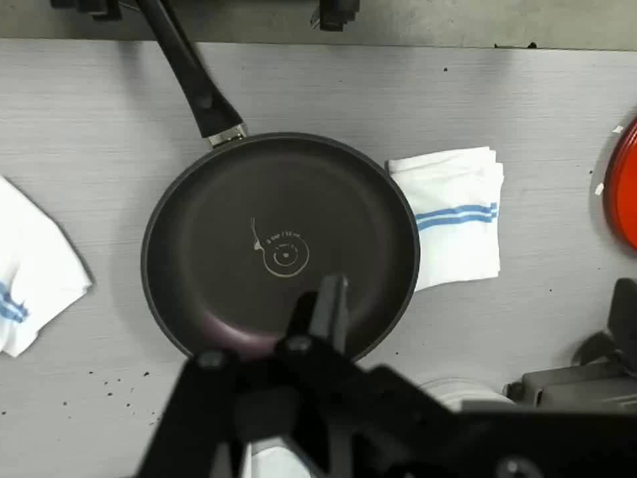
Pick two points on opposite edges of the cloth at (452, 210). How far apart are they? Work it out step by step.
Physical size ~ 16.7 cm
Opposite edges: (442, 152), (464, 280)
Size in the image = sqrt((464 - 442)**2 + (280 - 152)**2) = 130 px
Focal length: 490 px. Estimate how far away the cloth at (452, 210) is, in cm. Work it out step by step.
Depth = focal length * physical size / size in the image = 490 * 16.7 / 130 = 62.9 cm
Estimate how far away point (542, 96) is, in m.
0.599
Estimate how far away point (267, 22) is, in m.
1.164
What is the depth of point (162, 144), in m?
0.524
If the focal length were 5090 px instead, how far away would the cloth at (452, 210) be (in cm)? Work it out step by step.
Depth = focal length * physical size / size in the image = 5090 * 16.7 / 130 = 653.9 cm
